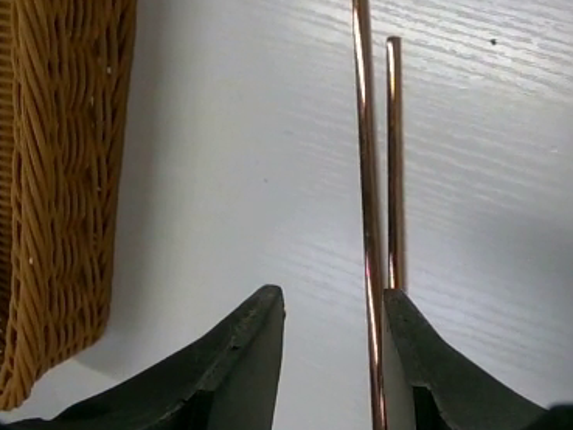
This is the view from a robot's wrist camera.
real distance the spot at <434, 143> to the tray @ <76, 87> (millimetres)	155
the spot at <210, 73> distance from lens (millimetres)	273
